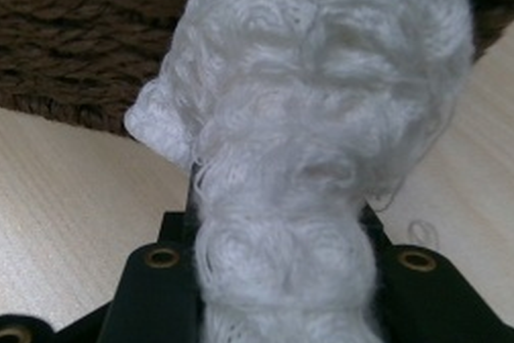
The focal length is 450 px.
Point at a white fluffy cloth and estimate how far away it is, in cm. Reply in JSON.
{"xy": [300, 96], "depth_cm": 6.5}
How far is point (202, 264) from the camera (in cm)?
6.9
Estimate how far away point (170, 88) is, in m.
0.084
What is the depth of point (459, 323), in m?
0.059
